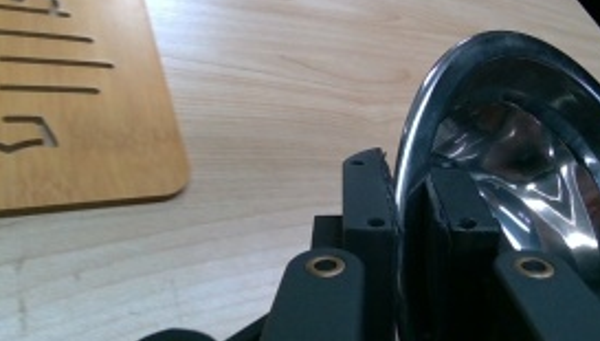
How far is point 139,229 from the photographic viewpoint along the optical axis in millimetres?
188

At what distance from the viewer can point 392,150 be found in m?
0.274

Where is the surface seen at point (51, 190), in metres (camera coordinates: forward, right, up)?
(0.180, -0.087, -0.007)

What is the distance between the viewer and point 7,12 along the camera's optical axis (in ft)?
0.711

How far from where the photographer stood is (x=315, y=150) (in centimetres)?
24.8

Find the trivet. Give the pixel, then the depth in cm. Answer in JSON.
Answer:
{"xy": [1, 78], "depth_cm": 19.7}

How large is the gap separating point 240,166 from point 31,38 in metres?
0.101

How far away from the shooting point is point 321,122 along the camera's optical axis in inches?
10.35

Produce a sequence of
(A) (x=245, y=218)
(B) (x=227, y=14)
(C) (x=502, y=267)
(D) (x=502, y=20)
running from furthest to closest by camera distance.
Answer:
(D) (x=502, y=20), (B) (x=227, y=14), (A) (x=245, y=218), (C) (x=502, y=267)

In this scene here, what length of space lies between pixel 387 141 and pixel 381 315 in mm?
206

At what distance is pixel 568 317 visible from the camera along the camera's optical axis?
57 mm

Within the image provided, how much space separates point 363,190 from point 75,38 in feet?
0.600

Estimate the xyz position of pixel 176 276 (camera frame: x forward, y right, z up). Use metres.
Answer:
(0.183, -0.045, -0.039)

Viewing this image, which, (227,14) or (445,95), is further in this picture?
(227,14)

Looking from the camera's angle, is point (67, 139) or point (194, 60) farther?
point (194, 60)

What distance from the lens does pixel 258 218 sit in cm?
21.2

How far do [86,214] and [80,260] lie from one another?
18mm

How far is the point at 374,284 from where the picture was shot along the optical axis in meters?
0.079

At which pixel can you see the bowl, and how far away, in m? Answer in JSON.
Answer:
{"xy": [563, 221], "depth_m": 0.178}
